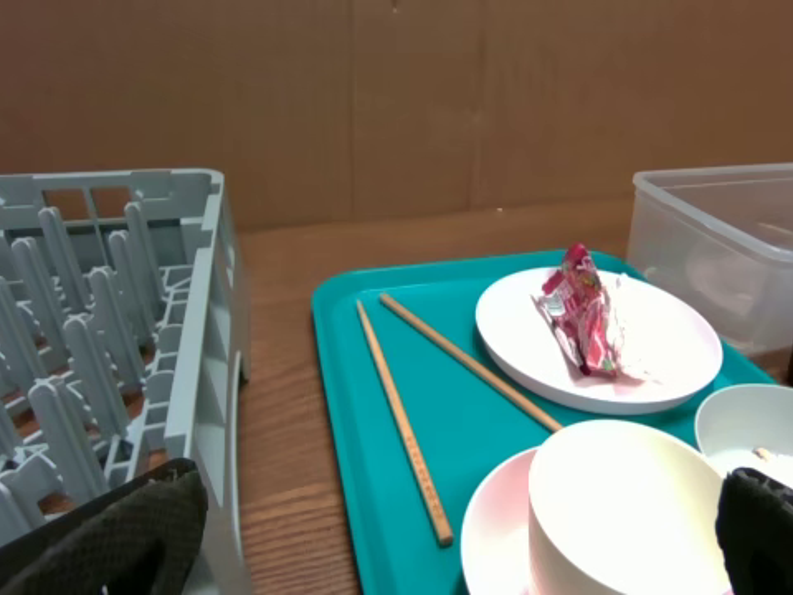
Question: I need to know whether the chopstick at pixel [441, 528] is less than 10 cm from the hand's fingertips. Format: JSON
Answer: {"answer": false}

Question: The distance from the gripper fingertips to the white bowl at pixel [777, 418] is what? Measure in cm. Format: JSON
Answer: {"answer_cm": 30.2}

